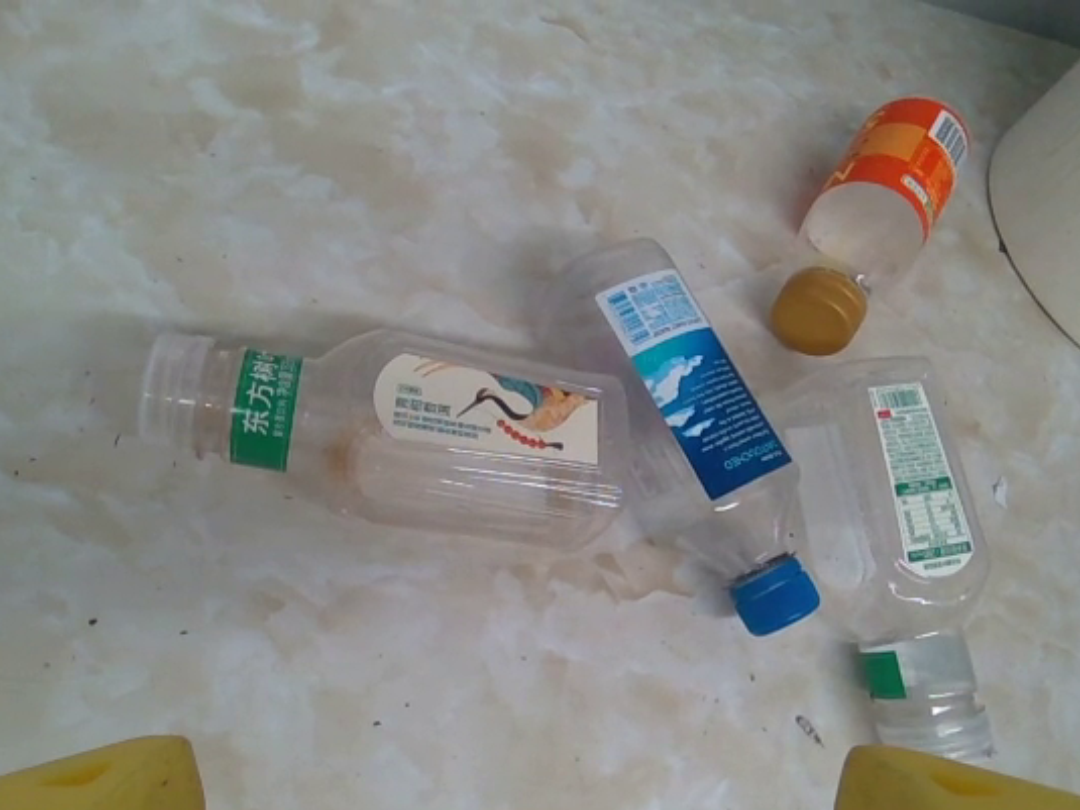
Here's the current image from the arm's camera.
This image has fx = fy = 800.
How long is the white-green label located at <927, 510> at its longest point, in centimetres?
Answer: 7.6 centimetres
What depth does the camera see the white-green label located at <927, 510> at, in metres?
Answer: 0.304 metres
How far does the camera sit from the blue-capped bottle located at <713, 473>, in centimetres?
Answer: 28.8 centimetres
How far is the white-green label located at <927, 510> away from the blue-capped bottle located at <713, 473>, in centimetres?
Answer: 9.0 centimetres
